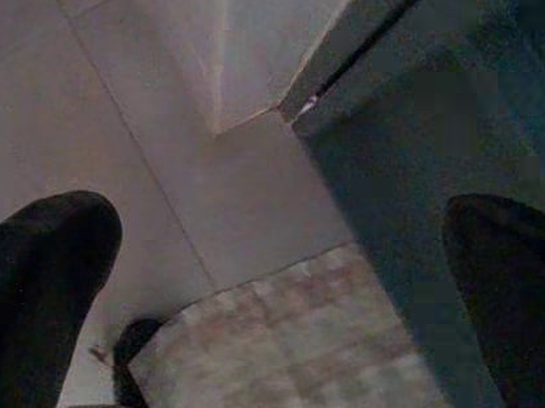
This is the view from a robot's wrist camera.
Prompt: Could you figure out which of the spot at pixel (470,259) and the spot at pixel (332,264) is farther away?
[A] the spot at pixel (332,264) [B] the spot at pixel (470,259)
Response: [A]

Prompt: How far from the camera would you say the spot at pixel (100,120) is?
[A] 25.2 inches [B] 13.7 inches
Response: [A]

Prompt: quick q: the spot at pixel (283,312) under 10 inches from the cam?
[A] No [B] Yes
Response: [A]

